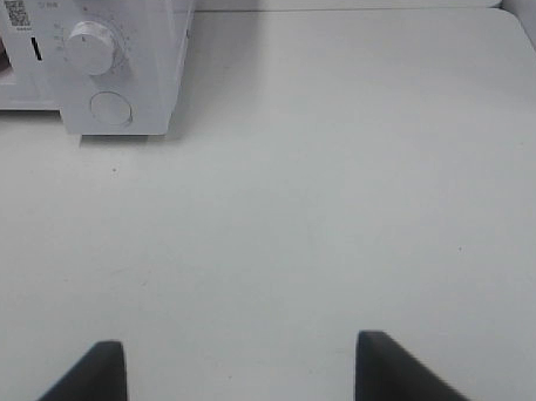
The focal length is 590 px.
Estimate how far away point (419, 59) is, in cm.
61.9
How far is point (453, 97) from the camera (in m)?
0.575
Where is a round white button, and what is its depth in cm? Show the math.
Position in the image: (110, 109)
Opposite edges: (90, 108), (130, 108)
Apparent size = 130 − 90 = 40 px
Actual size ≈ 3.4 cm
Depth = focal length × actual size ÷ apparent size = 590 × 3.4 ÷ 40 = 50.1 cm
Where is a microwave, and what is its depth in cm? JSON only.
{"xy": [87, 45], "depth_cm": 43.2}
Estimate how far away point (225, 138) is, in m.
0.543
